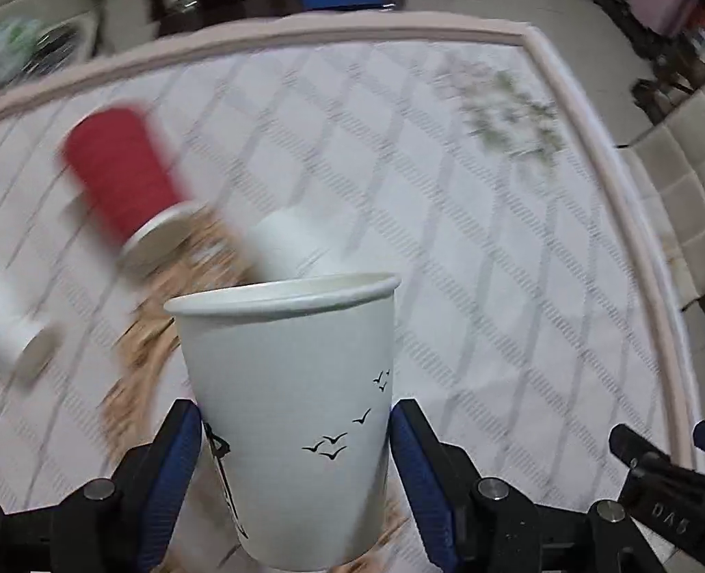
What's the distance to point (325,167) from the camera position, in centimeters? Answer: Approximately 35.7 centimeters
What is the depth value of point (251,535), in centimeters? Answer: Approximately 11.0 centimeters
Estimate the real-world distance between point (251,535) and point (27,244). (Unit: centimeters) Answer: Approximately 34.6 centimeters
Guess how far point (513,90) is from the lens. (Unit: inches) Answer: Approximately 16.7 inches
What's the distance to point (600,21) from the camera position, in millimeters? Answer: Approximately 1808 millimeters
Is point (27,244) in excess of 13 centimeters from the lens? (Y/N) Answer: Y
